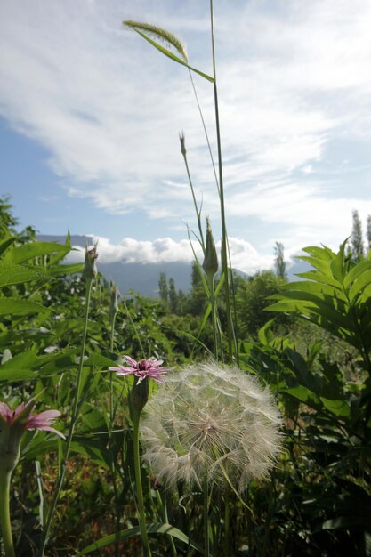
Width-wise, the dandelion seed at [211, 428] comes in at 0.08 m.
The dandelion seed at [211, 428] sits 0.43 m from the camera.
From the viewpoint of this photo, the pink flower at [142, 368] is 0.40 m away.
